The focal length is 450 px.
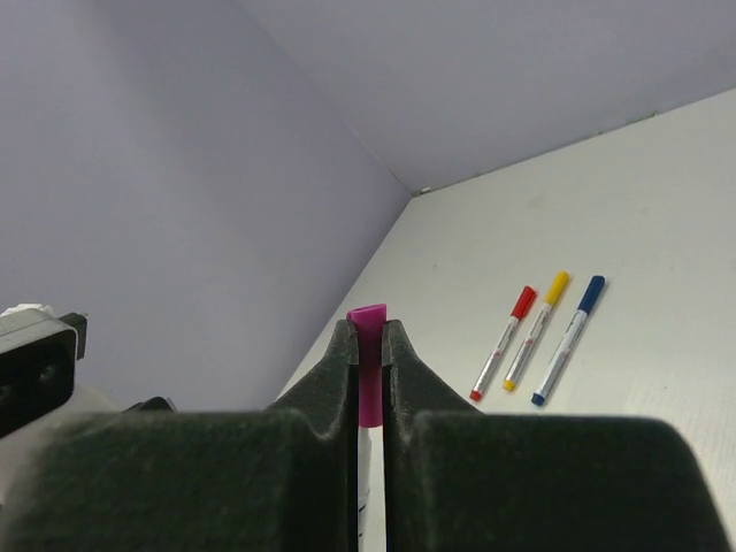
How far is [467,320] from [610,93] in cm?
37.5

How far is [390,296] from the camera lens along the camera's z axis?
0.749 meters

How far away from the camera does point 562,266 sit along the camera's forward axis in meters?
0.496

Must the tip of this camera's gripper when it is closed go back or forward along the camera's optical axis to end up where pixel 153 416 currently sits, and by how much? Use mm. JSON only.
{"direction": "back", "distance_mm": 114}

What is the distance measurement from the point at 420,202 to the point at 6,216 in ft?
2.274

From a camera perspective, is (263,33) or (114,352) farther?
(263,33)

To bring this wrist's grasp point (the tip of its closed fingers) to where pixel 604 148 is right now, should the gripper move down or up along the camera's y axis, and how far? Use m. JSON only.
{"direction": "up", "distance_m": 0.193}

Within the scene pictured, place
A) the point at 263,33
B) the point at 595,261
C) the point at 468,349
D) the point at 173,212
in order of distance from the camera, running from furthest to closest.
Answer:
the point at 263,33, the point at 173,212, the point at 468,349, the point at 595,261

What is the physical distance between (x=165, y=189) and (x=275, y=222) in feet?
0.644

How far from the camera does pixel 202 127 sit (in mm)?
783

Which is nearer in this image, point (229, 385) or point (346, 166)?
point (229, 385)

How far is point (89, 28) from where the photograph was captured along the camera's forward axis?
0.697 metres

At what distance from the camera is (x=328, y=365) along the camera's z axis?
104 millimetres

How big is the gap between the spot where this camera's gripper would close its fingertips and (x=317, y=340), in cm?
70.9

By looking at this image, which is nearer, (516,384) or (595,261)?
(516,384)

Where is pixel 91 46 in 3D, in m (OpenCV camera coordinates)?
(-0.444, -0.368, 0.697)

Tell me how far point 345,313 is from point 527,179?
390 mm

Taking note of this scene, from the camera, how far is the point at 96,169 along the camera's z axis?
0.693m

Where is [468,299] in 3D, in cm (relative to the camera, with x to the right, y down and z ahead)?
(12.0, 2.2, 58.3)

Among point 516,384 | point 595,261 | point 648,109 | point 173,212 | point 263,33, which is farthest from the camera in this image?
point 263,33

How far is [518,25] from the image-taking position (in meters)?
0.605

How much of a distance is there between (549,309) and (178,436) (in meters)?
0.467

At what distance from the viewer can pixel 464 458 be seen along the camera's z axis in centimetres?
3.3

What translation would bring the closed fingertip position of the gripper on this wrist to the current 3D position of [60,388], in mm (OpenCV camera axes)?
(-136, 30, 44)

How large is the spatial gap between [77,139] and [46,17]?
0.597 ft

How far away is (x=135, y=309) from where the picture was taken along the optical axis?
714 millimetres

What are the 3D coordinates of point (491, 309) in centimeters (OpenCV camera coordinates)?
(13.7, 3.3, 53.4)
